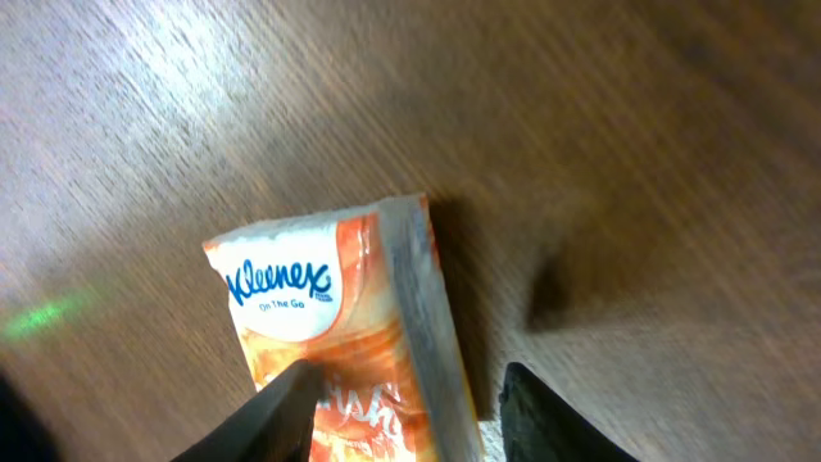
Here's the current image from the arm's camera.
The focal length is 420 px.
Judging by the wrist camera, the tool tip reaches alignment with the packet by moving up.
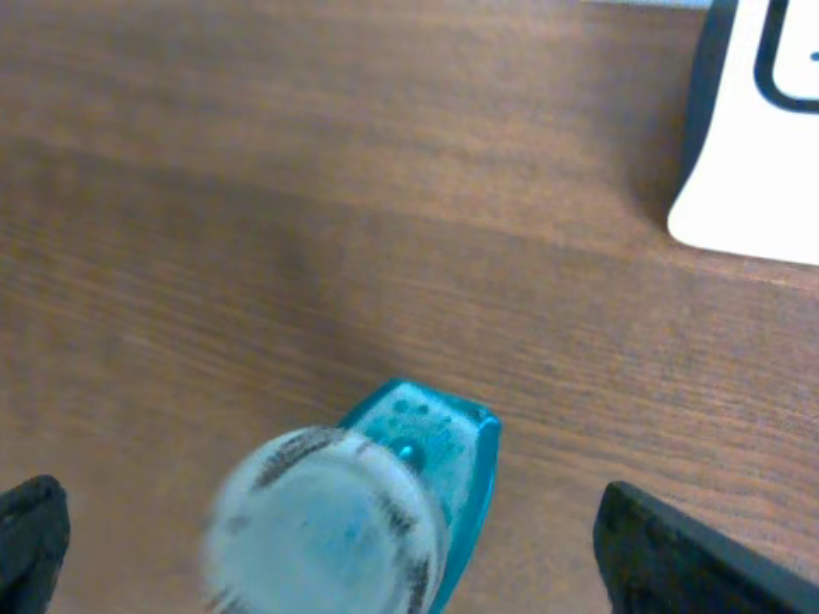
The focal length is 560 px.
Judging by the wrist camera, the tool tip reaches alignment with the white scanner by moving up.
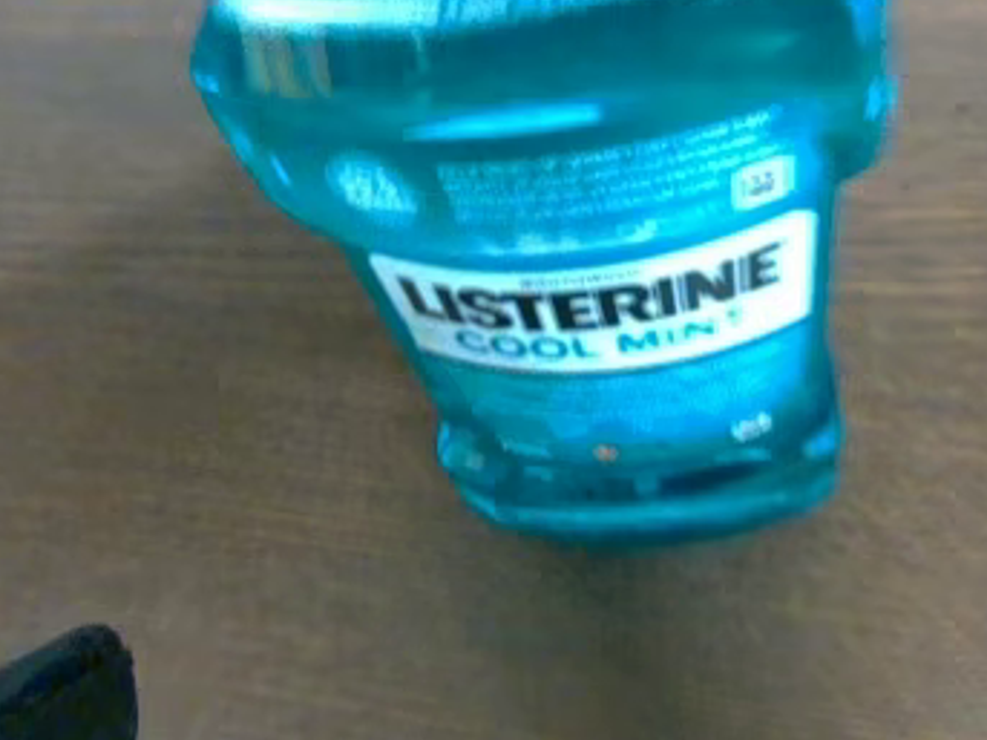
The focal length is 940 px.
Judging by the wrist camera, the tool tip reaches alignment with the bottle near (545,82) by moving up.
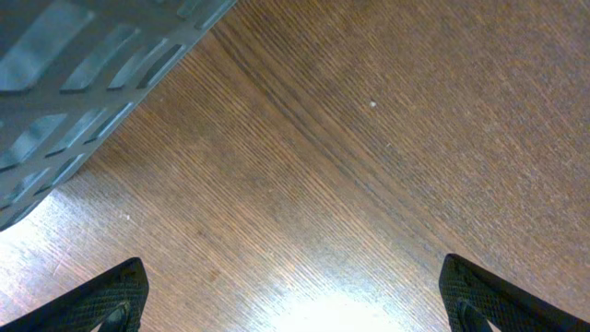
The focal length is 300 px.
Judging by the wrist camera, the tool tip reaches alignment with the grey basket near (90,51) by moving up.
